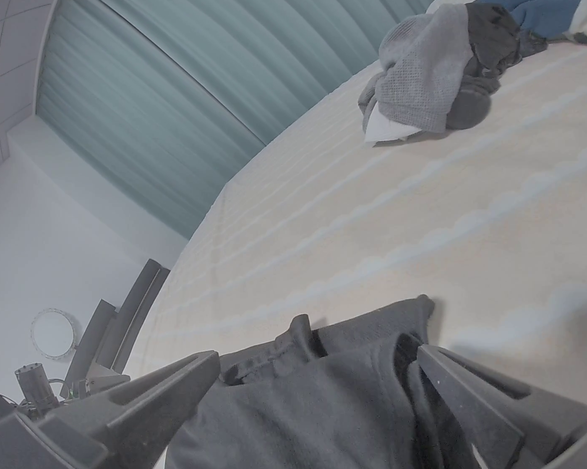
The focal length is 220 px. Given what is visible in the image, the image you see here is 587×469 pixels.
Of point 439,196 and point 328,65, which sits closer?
point 439,196

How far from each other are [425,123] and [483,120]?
6.6cm

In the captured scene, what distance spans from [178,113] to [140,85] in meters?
0.405

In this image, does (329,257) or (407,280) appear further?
(329,257)

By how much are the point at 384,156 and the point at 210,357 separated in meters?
0.274

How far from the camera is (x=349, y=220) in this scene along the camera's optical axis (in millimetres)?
229

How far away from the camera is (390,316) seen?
114 millimetres

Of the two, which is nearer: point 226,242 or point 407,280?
point 407,280

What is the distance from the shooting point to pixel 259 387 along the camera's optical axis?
0.141m

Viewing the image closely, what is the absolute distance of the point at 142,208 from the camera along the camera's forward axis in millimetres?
2258

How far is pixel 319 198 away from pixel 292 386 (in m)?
0.245

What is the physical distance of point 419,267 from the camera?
137 mm

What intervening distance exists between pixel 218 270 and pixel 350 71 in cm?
135.7

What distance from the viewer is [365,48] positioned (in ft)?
3.301

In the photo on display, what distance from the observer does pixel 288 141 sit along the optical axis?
0.827m

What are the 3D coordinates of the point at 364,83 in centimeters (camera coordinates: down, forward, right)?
(-50.3, 61.5, 22.5)

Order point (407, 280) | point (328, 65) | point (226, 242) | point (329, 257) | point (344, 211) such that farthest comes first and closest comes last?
point (328, 65), point (226, 242), point (344, 211), point (329, 257), point (407, 280)

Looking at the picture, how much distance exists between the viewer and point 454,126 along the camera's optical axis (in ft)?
0.601

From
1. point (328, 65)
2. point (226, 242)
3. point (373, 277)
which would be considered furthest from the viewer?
point (328, 65)

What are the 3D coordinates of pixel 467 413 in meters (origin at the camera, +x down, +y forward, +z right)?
(0.058, 0.044, 0.055)

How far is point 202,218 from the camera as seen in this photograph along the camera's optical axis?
2.243 metres

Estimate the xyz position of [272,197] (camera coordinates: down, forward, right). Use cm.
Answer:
(-8.3, 48.2, -4.7)

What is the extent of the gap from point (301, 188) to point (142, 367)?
65.4cm
